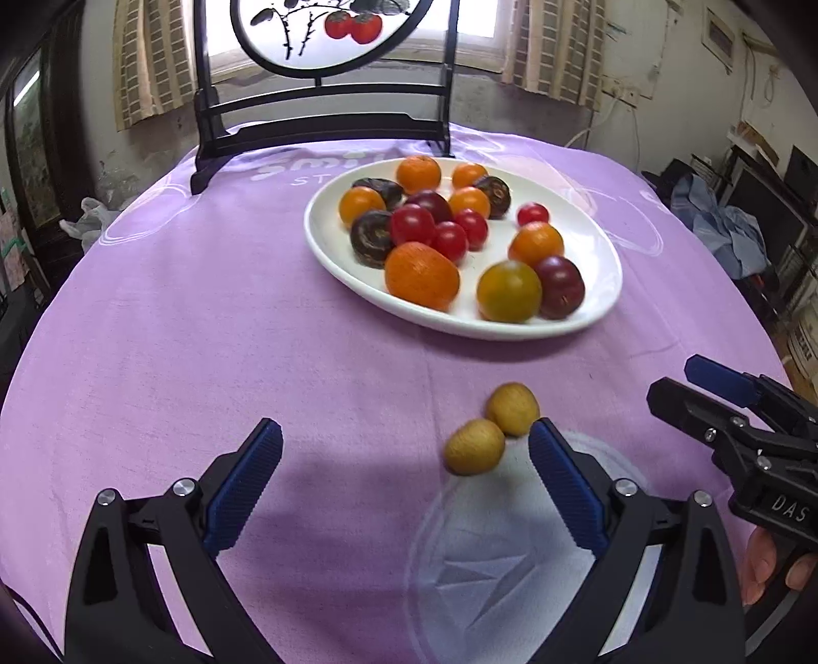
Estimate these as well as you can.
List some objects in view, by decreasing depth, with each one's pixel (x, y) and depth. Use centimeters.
1. dark brown dried fruit: [498, 192]; 26.2 cm
2. dark brown dried fruit: [392, 193]; 25.7 cm
3. red cherry tomato: [529, 212]; 25.1 cm
4. red cherry tomato: [475, 226]; 22.4 cm
5. white oval plate: [598, 261]; 22.3 cm
6. dark brown dried fruit: [371, 243]; 20.3 cm
7. red cherry tomato: [450, 239]; 20.3 cm
8. red cherry tomato: [409, 222]; 18.7 cm
9. green-yellow round fruit: [510, 291]; 16.2 cm
10. small brown potato: [514, 408]; 13.8 cm
11. small brown potato: [477, 447]; 12.9 cm

